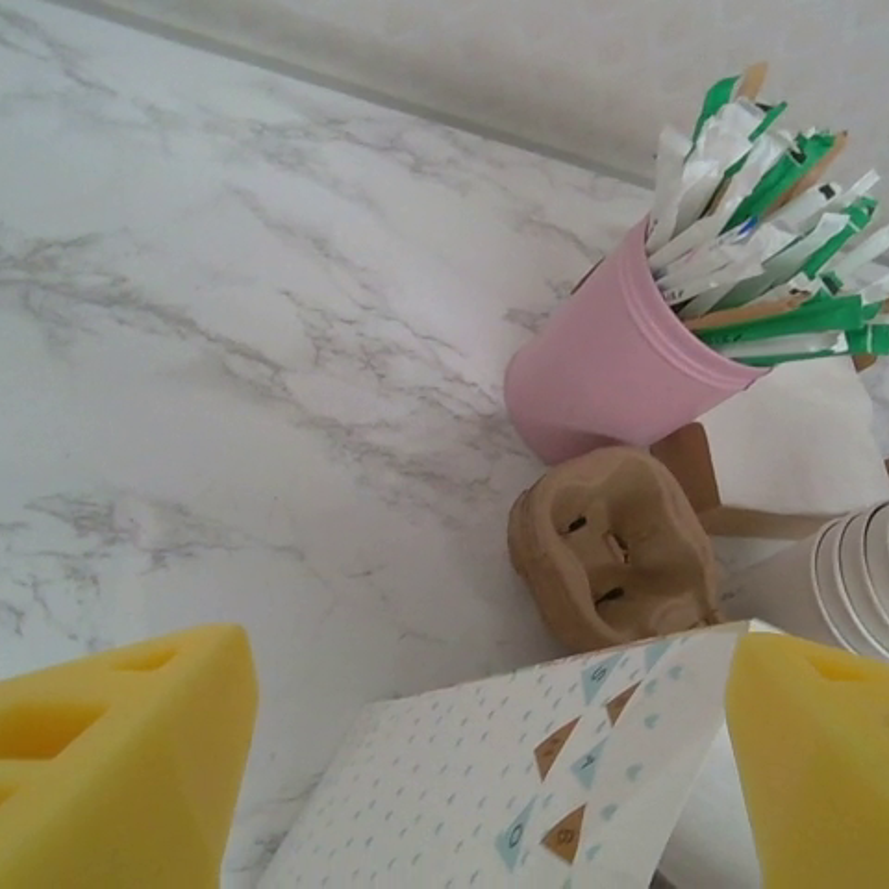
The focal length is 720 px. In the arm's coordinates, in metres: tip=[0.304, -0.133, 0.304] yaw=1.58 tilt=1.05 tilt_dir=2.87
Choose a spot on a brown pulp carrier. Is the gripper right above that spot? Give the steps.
Brown pulp carrier: pixel (617, 545)
Where the gripper would land: (216, 764)
Gap right in the picture ≈ 0.203 m
Gap up in the picture ≈ 0.127 m
Picture right, in the arm's axes = (cos(yaw), sin(yaw)) = (cos(1.58), sin(1.58)) = (-0.009, 1.000)
Picture up, in the arm's axes = (-sin(yaw), cos(yaw)) = (-1.000, -0.009)
Move = gap right × picture right + gap up × picture up = 0.203 × (-0.009, 1.000) + 0.127 × (-1.000, -0.009) = (-0.129, 0.202) m
Target = tip + move = (0.304, -0.133) + (-0.129, 0.202) = (0.175, 0.069) m
Distance to move = √((-0.129)² + 0.202²) = 0.240 m
Lined up (within 0.02 m)? 0.240 ≥ 0.02, so no
